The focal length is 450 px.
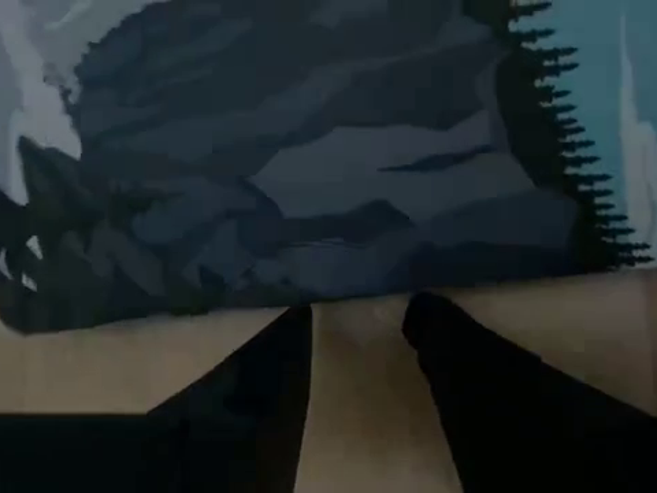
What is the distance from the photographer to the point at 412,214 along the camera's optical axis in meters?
0.10

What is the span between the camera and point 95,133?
5.46 inches

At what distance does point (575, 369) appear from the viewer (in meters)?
0.09

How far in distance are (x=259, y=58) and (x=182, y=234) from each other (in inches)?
2.04

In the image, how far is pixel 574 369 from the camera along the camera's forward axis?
0.304ft

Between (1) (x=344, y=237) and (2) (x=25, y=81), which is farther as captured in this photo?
(2) (x=25, y=81)

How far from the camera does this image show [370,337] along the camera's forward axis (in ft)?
0.35

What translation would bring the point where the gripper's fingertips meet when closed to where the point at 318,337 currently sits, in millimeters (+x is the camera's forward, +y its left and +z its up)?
(3, 11, -4)

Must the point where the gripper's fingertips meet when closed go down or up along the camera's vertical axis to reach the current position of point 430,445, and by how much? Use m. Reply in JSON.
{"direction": "down", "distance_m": 0.027}

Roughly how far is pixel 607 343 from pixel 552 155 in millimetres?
41

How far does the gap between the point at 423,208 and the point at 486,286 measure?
0.02 metres

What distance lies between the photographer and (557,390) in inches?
2.54

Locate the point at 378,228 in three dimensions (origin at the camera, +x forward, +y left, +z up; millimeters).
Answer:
(101, -11, 4)

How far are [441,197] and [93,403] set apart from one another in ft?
0.40

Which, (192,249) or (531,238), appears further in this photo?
(192,249)

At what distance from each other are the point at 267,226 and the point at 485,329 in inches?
2.20

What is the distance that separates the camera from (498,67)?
0.10 metres

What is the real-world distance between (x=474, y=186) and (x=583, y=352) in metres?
0.04

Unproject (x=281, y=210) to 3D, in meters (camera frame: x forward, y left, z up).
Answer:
(0.108, 0.011, 0.009)

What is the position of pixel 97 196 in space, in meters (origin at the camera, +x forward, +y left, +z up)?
(0.136, 0.071, 0.015)

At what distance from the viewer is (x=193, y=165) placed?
0.401ft

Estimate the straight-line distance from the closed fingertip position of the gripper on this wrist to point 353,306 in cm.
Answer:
0.5

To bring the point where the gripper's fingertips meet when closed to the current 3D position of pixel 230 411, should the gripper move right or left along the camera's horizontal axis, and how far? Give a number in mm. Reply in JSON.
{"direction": "left", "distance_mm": 22}

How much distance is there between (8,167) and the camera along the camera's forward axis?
15.0cm

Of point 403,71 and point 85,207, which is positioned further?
point 85,207
